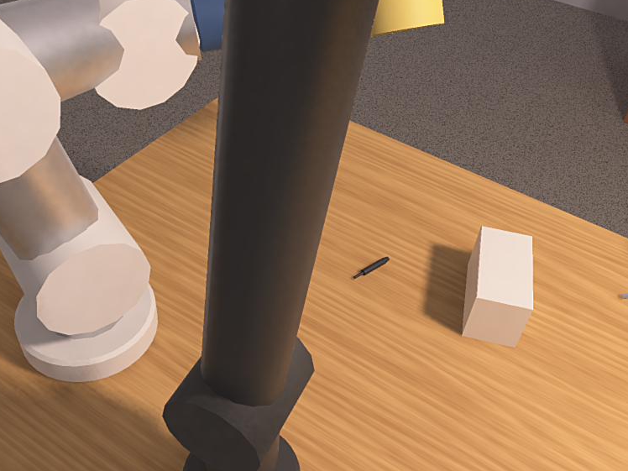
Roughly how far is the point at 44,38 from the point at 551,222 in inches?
26.03

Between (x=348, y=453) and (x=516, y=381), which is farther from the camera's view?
(x=516, y=381)

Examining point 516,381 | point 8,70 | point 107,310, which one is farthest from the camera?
point 516,381

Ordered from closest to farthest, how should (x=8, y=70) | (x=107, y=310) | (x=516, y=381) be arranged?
(x=8, y=70) < (x=107, y=310) < (x=516, y=381)

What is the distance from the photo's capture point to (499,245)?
2.470 feet

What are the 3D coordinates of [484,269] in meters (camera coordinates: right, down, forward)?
(0.185, 0.036, 0.725)

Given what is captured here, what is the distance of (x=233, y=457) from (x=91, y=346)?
0.261 m

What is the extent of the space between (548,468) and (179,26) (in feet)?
1.749

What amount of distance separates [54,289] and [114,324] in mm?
117

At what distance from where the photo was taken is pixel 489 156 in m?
2.047

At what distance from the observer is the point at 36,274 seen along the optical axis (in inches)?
22.28

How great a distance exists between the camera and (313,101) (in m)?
0.264

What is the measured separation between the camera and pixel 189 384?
0.450m

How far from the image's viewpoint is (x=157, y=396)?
660 mm

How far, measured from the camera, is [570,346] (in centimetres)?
74.3

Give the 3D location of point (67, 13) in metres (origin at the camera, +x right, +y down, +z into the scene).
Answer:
(-0.192, -0.174, 0.522)

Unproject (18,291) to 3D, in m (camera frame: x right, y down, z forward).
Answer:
(-0.329, 0.063, 0.741)

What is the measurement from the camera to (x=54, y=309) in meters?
0.582

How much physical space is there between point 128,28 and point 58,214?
16.5 centimetres

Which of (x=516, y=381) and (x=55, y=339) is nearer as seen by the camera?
(x=55, y=339)

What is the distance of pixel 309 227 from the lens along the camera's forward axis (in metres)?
0.324

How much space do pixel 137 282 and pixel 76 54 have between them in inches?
8.43
